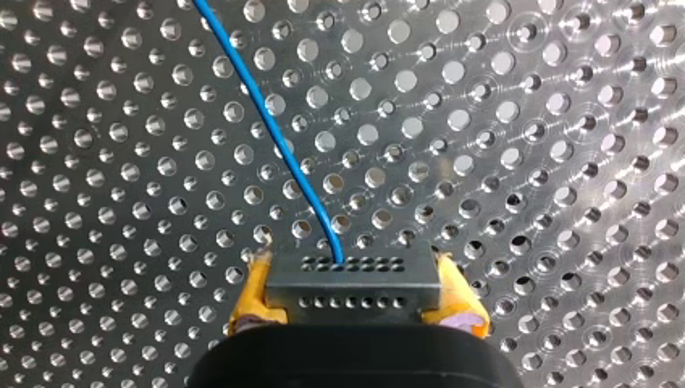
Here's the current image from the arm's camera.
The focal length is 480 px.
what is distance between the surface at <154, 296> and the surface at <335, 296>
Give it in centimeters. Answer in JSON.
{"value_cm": 17.7}
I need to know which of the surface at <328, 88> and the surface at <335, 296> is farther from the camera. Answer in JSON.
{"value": "surface at <328, 88>"}
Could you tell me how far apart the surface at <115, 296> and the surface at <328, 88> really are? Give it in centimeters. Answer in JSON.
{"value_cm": 16.2}
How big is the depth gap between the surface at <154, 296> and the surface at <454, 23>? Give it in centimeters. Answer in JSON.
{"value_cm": 6.0}
